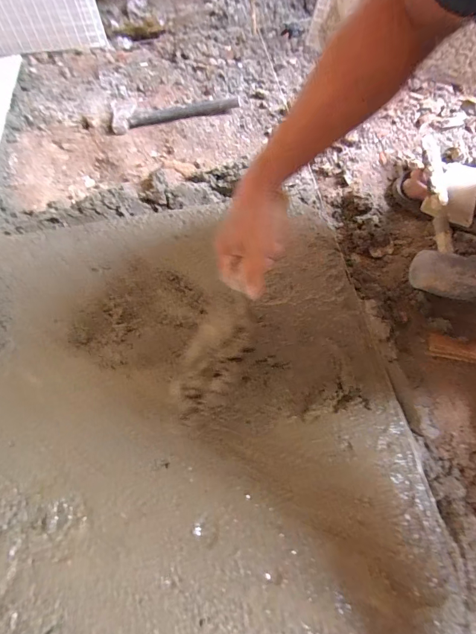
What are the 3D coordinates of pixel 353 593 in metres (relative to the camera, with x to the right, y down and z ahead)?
(0.117, 0.276, 0.353)

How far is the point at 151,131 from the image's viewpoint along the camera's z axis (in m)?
0.739

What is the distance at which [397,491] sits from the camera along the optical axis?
38.7 centimetres

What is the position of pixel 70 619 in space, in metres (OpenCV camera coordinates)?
(-0.169, 0.304, 0.364)

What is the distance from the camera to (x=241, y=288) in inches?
15.82

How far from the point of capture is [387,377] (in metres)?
0.439

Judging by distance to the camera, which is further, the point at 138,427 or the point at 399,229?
the point at 399,229

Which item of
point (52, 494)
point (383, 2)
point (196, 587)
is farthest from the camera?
point (52, 494)

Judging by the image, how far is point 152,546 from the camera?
0.383m

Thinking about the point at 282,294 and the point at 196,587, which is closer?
the point at 196,587

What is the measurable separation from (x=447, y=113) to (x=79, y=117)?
785 millimetres

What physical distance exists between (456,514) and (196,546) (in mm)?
284

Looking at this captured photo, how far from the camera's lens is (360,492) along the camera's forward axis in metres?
0.390

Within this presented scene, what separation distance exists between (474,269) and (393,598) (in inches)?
15.54

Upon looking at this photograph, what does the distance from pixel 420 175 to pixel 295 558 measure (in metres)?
0.605

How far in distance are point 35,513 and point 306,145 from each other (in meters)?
0.506

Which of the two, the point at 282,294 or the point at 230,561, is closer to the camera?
the point at 230,561

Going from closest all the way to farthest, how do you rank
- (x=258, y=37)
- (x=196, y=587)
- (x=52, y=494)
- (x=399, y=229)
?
(x=196, y=587) < (x=52, y=494) < (x=399, y=229) < (x=258, y=37)

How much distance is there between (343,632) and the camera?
0.341m

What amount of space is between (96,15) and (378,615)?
1.276 meters

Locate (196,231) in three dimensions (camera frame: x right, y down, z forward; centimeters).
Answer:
(-6.8, -14.2, 56.7)

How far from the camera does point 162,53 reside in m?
0.863

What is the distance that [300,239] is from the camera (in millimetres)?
546
